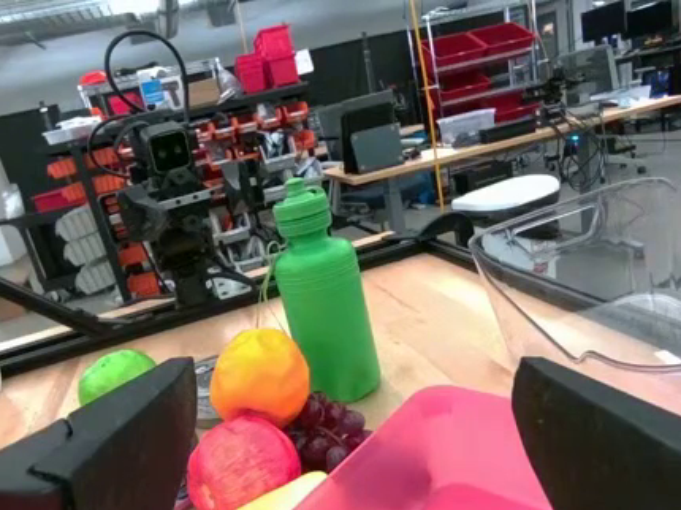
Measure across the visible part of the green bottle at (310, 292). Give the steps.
Actual size ≈ 6.6 cm
Edges: (282, 298), (359, 282)
Size in the image = √((359 - 282)² + (298 - 282)²) = 79 px
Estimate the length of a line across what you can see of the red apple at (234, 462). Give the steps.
Actual size ≈ 7.1 cm
Edges: (189, 488), (286, 435)
Size in the image = √((286 - 189)² + (488 - 435)²) = 111 px
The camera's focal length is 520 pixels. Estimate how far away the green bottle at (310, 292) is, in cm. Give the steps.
Distance from the camera = focal length × actual size / size in the image = 520 × 6.6 / 79 = 43.4 cm
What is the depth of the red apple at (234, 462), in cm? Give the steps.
Distance from the camera = focal length × actual size / size in the image = 520 × 7.1 / 111 = 33.3 cm
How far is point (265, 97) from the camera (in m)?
2.182
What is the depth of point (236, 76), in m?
2.291
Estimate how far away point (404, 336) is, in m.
0.546
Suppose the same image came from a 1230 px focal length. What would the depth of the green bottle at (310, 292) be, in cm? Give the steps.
Distance from the camera = focal length × actual size / size in the image = 1230 × 6.6 / 79 = 102.8 cm
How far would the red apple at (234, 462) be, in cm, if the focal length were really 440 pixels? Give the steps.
Distance from the camera = focal length × actual size / size in the image = 440 × 7.1 / 111 = 28.1 cm
